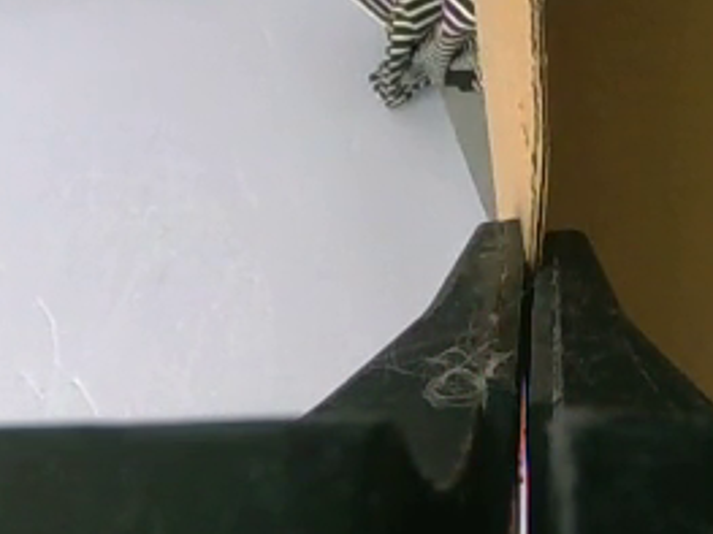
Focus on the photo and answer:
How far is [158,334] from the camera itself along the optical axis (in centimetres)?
76.2

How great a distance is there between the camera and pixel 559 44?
0.17m

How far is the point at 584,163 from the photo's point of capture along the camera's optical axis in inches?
6.94

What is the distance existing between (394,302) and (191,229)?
0.507ft

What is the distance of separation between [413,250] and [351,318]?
0.231 ft

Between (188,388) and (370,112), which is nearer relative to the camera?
(188,388)

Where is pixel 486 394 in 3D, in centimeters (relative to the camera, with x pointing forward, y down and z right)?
(9.0, 1.0, 1.1)

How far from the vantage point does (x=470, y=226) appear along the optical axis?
0.81 metres

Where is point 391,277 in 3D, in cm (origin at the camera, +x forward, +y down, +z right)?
(79.2, 0.7, 2.7)

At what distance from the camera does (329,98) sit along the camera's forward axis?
845 millimetres

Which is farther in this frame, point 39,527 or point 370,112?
point 370,112

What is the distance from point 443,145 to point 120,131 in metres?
0.24

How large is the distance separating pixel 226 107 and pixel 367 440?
0.81m

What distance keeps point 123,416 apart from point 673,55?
0.61 metres

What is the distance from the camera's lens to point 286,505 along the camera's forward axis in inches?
1.39

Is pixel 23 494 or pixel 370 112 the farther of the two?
pixel 370 112

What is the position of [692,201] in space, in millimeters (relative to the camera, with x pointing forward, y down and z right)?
(183, -11, 59)

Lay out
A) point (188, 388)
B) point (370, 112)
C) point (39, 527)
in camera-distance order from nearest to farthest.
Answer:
point (39, 527) → point (188, 388) → point (370, 112)

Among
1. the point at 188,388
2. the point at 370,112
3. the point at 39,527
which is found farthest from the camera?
the point at 370,112

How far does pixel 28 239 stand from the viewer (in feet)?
2.56

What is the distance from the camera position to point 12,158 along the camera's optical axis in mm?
801

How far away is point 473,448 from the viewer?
7.4cm

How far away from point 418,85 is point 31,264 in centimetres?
30.7
